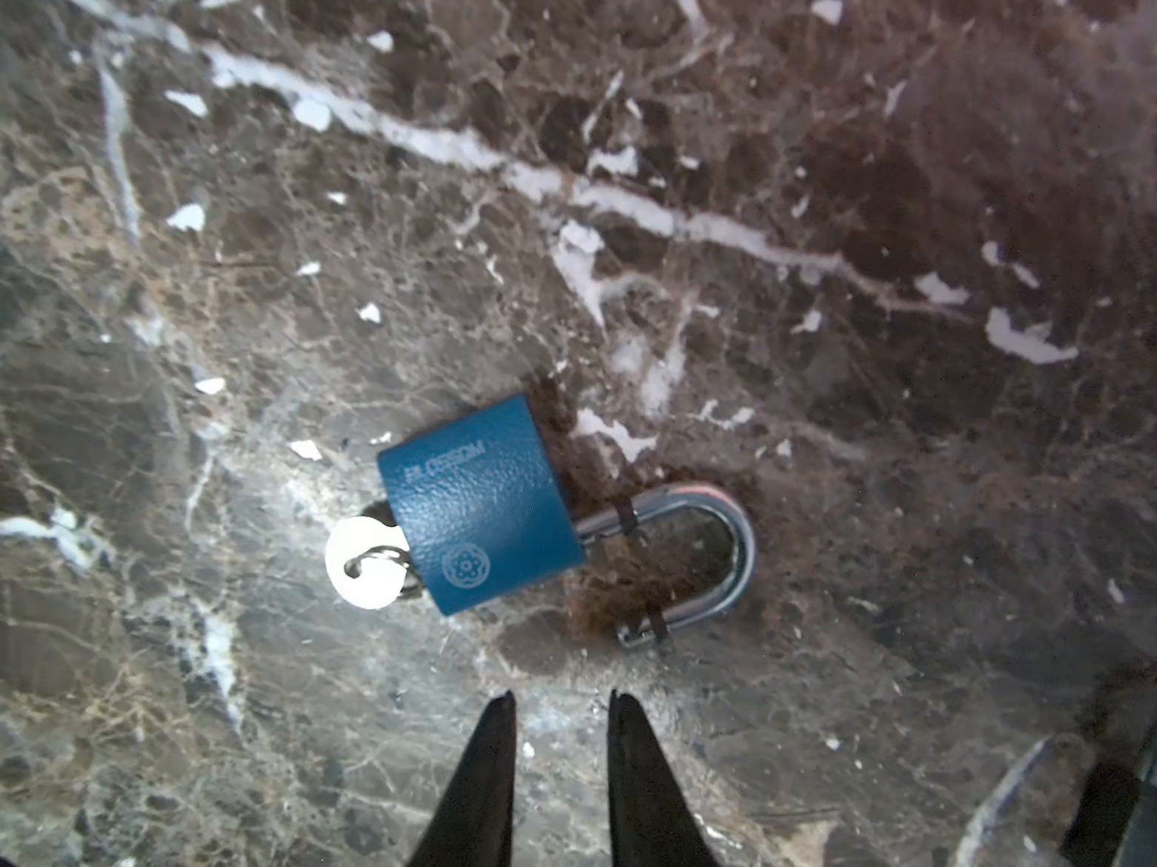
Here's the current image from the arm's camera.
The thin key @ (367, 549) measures 2.0 cm across.
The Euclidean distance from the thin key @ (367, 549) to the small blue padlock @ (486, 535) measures 2.9 cm.
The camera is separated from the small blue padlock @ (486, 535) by 10.4 cm.
